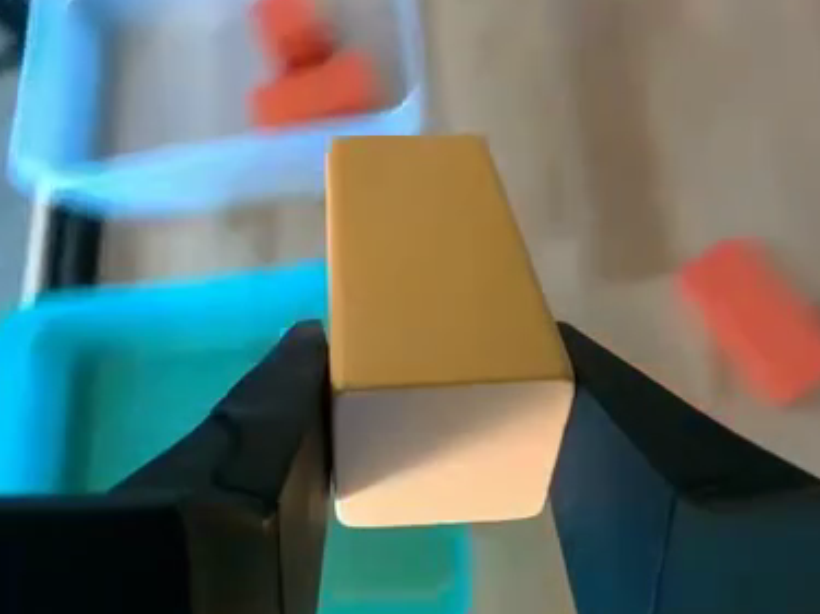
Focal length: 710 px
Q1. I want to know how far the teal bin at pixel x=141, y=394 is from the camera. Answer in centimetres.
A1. about 32.8 cm

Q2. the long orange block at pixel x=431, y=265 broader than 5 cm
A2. no

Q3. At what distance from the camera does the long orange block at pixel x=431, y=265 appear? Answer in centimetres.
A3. about 10.2 cm

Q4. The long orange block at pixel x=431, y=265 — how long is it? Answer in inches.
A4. about 2.6 in

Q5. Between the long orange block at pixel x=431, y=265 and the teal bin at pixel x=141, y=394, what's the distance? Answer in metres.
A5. about 0.263 m

